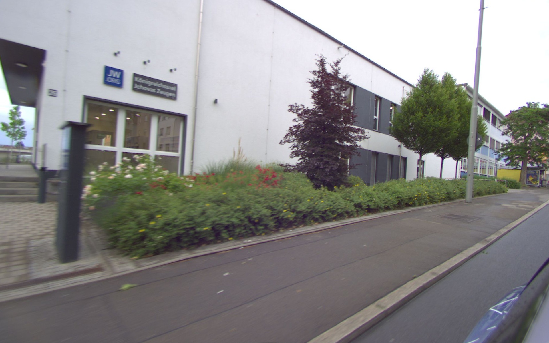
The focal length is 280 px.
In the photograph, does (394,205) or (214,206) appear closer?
(214,206)

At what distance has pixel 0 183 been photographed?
7.88 meters

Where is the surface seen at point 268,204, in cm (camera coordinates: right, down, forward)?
(-5, 75, 608)

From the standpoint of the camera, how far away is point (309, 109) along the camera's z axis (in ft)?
39.4

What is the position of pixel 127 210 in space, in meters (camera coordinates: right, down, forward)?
(-2.32, 0.67, 4.61)

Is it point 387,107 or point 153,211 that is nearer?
point 153,211

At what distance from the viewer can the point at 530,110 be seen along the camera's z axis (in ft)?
104

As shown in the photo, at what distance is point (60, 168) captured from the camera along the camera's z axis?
8929mm

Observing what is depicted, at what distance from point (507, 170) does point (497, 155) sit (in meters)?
2.86

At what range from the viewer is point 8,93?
15.1 metres

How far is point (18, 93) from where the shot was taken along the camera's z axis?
15035mm

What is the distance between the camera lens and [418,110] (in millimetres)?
17436

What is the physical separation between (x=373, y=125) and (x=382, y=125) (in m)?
1.43

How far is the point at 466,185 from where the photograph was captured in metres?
14.6

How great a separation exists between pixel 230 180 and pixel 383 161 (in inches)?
702

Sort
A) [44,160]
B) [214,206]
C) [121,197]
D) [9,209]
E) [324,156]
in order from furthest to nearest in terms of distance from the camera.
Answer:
[324,156], [44,160], [9,209], [121,197], [214,206]

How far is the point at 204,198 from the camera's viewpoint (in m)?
5.37

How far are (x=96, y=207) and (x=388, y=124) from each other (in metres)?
21.8

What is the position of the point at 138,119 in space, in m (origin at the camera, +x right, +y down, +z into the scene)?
(-7.99, -2.81, 17.18)

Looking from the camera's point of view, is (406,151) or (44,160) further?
(406,151)

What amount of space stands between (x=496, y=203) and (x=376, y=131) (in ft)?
35.2

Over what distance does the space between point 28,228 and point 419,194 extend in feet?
37.1

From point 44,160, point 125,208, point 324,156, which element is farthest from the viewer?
point 324,156
